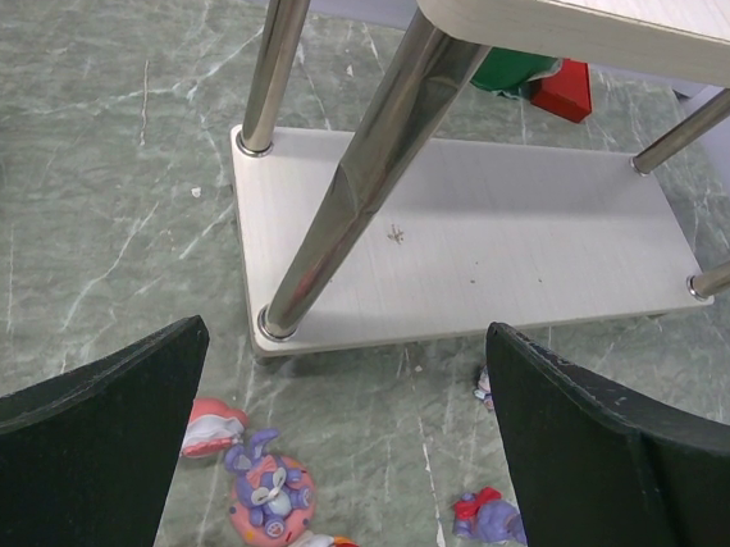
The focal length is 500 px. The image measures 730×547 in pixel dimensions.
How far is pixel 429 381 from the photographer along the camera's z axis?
0.46 meters

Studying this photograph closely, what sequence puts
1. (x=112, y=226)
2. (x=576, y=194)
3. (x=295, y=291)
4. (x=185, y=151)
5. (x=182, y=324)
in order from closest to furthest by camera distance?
(x=182, y=324) → (x=295, y=291) → (x=112, y=226) → (x=185, y=151) → (x=576, y=194)

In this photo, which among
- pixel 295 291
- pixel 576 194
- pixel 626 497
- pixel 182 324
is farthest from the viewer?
pixel 576 194

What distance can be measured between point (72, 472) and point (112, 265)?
0.35m

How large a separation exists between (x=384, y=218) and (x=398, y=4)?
1.173 feet

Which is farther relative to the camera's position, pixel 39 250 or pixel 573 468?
pixel 39 250

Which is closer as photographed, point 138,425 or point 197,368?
point 138,425

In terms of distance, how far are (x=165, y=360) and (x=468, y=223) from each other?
0.38 meters

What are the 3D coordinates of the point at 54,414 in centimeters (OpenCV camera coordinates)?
(-5.0, 2.3, 7.9)

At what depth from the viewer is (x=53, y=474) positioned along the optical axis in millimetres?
79

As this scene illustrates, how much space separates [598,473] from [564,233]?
0.46 metres

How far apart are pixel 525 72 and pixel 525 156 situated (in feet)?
0.56

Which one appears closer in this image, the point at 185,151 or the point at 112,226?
the point at 112,226

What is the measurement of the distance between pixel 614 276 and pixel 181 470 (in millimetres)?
433

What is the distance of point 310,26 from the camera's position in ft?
1.97

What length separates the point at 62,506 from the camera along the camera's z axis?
0.267 feet

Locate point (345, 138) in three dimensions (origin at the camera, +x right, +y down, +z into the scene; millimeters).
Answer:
(-18, -122, 455)

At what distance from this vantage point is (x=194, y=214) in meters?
0.45

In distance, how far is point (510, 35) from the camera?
0.13 metres

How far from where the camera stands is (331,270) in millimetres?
266

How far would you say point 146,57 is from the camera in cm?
49.8

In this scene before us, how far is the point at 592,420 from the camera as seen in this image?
78mm

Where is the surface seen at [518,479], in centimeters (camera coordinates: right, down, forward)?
(3.6, 4.8, 11.7)
